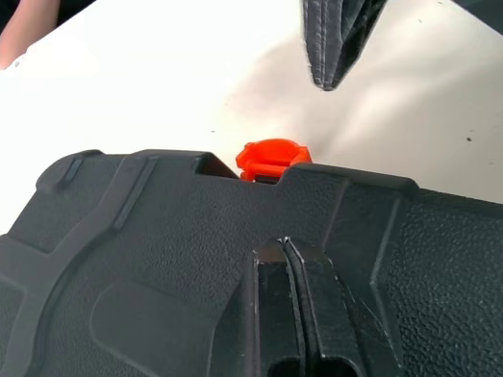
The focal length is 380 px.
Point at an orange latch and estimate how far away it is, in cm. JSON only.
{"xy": [263, 159], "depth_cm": 15.2}
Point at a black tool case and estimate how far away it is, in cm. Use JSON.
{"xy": [170, 308], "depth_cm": 11.7}
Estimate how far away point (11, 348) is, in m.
0.14
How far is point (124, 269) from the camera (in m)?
0.14
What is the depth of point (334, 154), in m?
0.19
